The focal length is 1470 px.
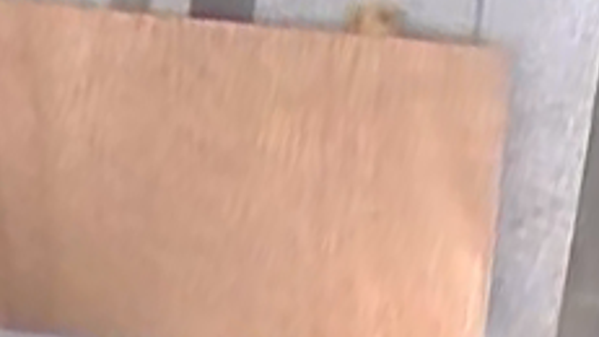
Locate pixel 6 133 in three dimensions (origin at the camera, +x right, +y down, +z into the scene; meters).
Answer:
(-0.139, -0.017, 0.692)

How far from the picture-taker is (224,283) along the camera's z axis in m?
0.680

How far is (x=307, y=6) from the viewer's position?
725mm

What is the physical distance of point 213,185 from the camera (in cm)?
68.3

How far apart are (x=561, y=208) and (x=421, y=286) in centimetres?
11.0

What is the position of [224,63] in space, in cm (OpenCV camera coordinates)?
(-3.5, -4.9, 68.3)

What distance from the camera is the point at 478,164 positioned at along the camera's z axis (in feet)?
2.203

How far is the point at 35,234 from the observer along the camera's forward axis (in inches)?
27.16

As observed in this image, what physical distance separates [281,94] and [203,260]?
0.279 ft

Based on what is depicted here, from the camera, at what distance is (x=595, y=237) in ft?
2.419

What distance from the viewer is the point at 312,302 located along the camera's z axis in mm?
678

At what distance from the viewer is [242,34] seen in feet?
2.225

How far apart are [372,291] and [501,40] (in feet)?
0.487

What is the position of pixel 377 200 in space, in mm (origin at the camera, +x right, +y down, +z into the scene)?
(36, 15, 675)

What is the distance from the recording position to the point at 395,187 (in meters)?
0.674

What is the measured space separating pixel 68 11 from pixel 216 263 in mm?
139

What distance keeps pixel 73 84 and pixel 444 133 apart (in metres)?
0.174

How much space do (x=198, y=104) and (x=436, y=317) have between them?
147mm
